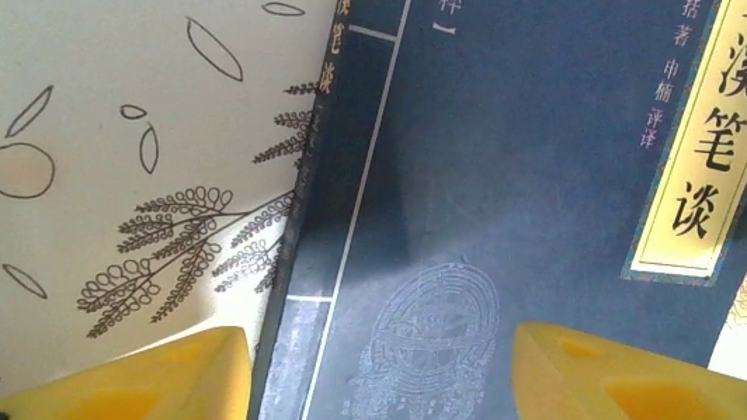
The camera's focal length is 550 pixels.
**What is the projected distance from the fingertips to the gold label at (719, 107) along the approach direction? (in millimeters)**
54 mm

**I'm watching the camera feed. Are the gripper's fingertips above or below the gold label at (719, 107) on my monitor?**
below

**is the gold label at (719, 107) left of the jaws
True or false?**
false

